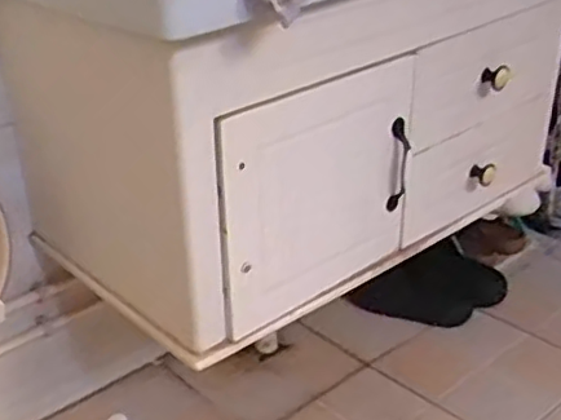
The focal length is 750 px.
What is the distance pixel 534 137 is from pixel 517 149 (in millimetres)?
53

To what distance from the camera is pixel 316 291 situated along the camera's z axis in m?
1.040

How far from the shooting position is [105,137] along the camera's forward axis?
104.9 cm

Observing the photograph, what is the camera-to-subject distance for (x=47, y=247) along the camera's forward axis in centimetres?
119.9

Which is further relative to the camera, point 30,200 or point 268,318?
point 30,200

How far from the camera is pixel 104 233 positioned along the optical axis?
111.0 cm

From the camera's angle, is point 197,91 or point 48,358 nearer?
point 197,91

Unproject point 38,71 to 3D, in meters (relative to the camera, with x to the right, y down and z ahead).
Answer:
(-0.349, -0.200, 1.049)

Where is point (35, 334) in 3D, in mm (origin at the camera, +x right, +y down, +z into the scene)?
(-442, 224, 1289)

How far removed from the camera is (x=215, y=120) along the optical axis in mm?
818

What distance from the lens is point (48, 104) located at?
1.079 metres

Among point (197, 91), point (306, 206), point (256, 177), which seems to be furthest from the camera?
point (306, 206)

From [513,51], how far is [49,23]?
711 millimetres

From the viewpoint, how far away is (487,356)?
1543 mm

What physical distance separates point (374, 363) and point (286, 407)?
0.196 m

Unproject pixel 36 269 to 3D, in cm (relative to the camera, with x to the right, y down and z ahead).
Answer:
(-42.6, 10.4, 125.7)

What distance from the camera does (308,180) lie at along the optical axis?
0.966m

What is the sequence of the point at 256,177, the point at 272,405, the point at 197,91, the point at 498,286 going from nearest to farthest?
the point at 197,91
the point at 256,177
the point at 272,405
the point at 498,286

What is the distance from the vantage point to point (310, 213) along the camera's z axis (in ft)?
3.245

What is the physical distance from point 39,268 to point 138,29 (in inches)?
24.98

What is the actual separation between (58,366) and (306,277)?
1.888 ft

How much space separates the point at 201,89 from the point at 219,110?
3.9cm
